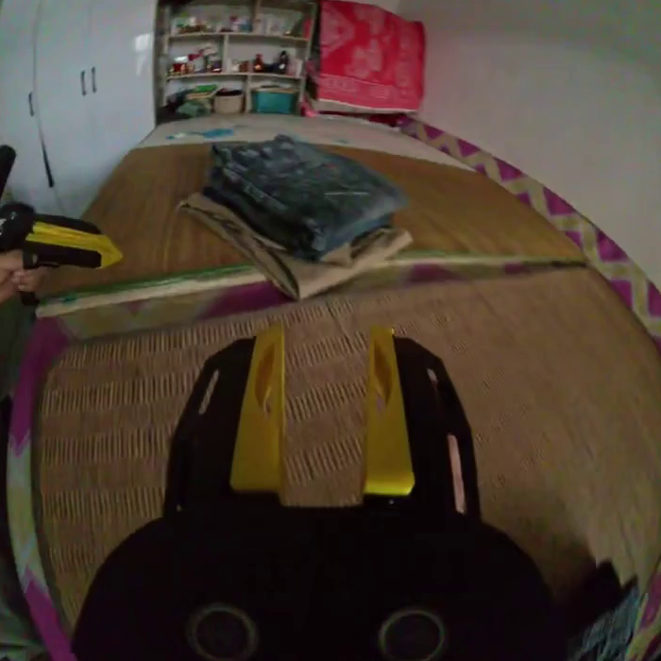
Depth to the tan garment at (295, 265), please. In mm, please.
521

Depth to pixel (513, 162), please. In mm, please.
1643

Depth to pixel (117, 271), please. In mm, please.
486

Depth to pixel (248, 186), please. In mm, please.
597

Depth to pixel (271, 290), please. In mm, please.
539

Depth to pixel (430, 230), please. In mm, please.
839

